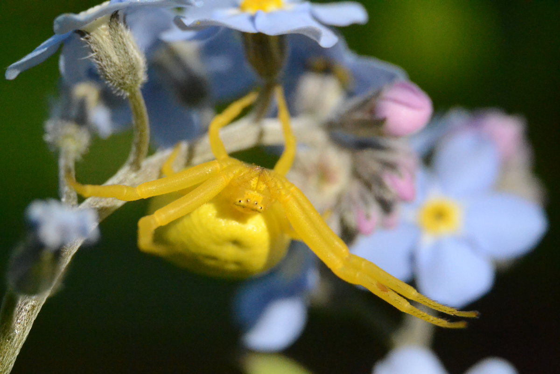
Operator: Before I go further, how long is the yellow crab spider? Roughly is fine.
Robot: It measures roughly 16 millimetres.
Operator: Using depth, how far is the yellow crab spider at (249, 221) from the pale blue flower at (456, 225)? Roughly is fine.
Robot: My estimate is 16 millimetres.
